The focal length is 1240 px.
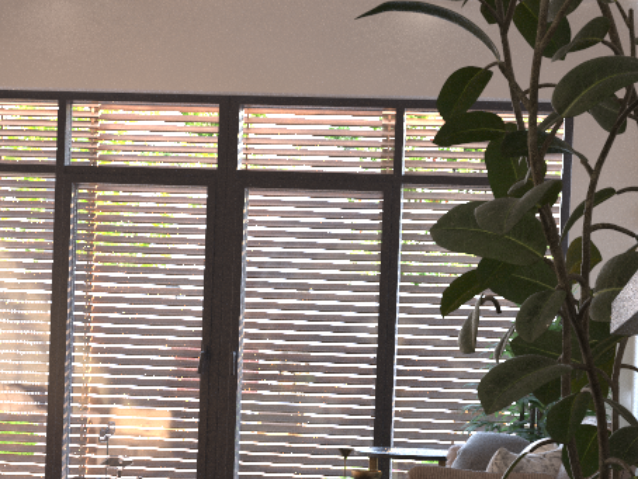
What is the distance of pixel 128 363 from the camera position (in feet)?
28.1

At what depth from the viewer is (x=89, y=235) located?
28.6 ft

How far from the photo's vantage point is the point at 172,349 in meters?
8.51

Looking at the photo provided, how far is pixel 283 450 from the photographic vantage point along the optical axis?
27.2 feet

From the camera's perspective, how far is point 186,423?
8440 mm

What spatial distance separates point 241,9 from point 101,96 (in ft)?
3.65

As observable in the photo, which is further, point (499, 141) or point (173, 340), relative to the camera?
point (173, 340)

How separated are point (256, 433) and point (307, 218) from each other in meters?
1.48

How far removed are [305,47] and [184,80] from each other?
2.72 feet

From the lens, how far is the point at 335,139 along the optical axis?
847 cm

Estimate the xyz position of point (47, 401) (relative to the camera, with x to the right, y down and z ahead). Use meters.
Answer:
(-1.84, 1.11, 8.63)

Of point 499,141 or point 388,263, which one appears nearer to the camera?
point 499,141

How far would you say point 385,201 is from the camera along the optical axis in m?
8.29

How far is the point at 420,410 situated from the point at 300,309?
1.06m

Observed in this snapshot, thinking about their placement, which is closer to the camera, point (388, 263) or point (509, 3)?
point (509, 3)

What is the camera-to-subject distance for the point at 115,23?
340 inches

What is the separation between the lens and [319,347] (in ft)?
27.3

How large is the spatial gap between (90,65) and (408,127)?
7.02 feet

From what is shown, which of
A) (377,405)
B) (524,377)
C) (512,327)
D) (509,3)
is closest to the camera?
(524,377)

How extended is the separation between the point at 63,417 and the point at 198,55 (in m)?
2.57

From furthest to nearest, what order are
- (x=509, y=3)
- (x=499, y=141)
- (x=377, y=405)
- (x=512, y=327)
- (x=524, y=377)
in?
(x=377, y=405)
(x=499, y=141)
(x=509, y=3)
(x=512, y=327)
(x=524, y=377)

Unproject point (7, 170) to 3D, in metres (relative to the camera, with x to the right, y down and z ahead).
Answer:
(-2.08, -0.44, 8.79)

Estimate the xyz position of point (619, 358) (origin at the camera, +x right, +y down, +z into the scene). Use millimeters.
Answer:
(572, 224, 2330)
